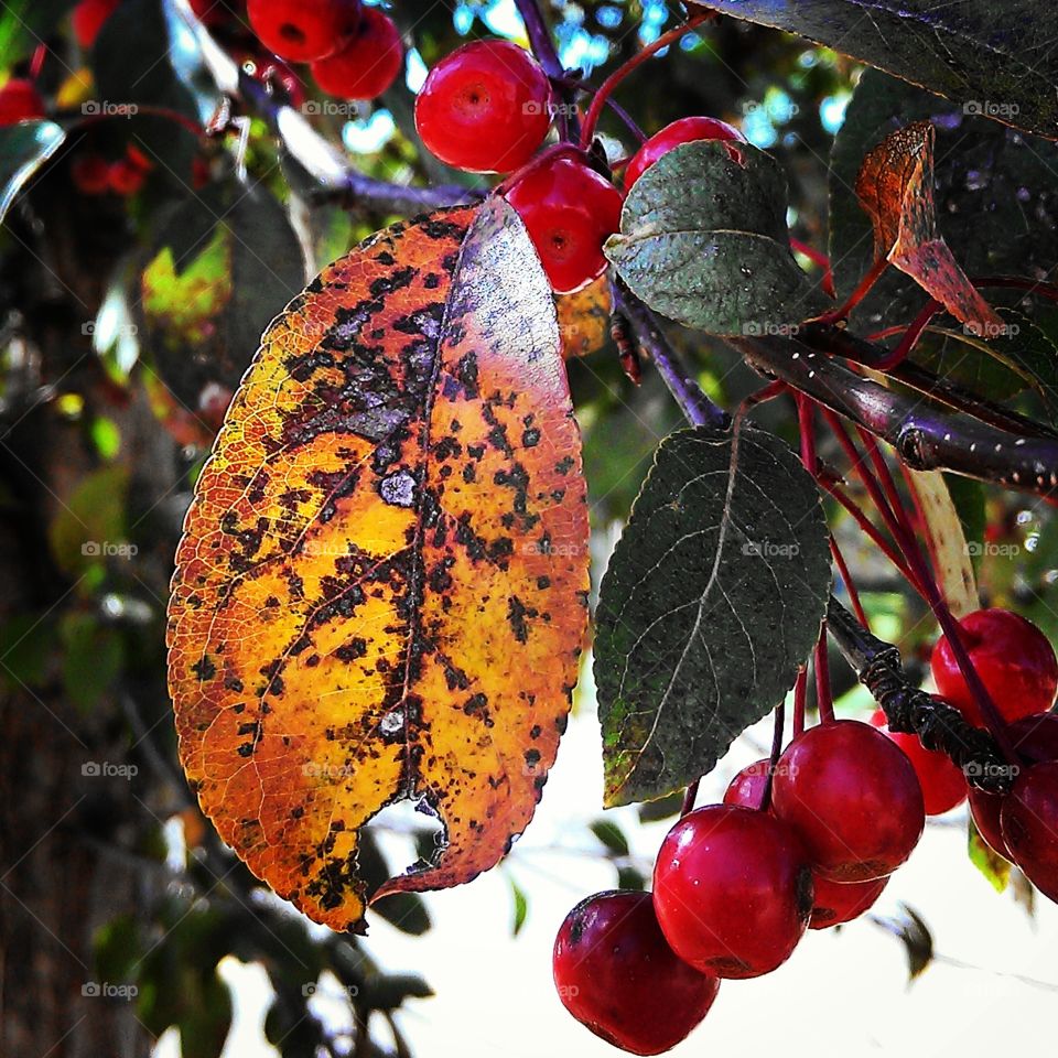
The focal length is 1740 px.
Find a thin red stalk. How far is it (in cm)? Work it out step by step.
Pixel: (939, 605)
Edge pixels: (863, 433), (1012, 760)
Size in pixels = sqrt((1012 - 863)^2 + (760 - 433)^2) = 359 px
Physical size ≈ 3.2 cm
Distance from the camera = focal length * physical size / size in pixels = 1740 * 3.2 / 359 = 15.5 cm
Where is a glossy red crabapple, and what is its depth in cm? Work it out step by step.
Pixel: (731, 891)
Edge pixels: (713, 805), (753, 976)
Size in pixels = sqrt((753 - 713)^2 + (976 - 805)^2) = 176 px
Physical size ≈ 1.6 cm
Distance from the camera = focal length * physical size / size in pixels = 1740 * 1.6 / 176 = 15.8 cm
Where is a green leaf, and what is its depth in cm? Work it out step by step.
Pixel: (704, 605)
Edge pixels: (641, 797), (764, 433)
Size in pixels = sqrt((764 - 641)^2 + (797 - 433)^2) = 384 px
Physical size ≈ 3.2 cm
Distance from the camera = focal length * physical size / size in pixels = 1740 * 3.2 / 384 = 14.5 cm
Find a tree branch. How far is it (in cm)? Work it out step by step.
Pixel: (917, 705)
Edge pixels: (827, 617), (1007, 789)
Size in pixels = sqrt((1007 - 827)^2 + (789 - 617)^2) = 249 px
Physical size ≈ 2.2 cm
Distance from the camera = focal length * physical size / size in pixels = 1740 * 2.2 / 249 = 15.4 cm
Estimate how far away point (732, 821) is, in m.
0.16
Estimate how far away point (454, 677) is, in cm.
13.5
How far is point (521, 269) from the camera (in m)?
0.14
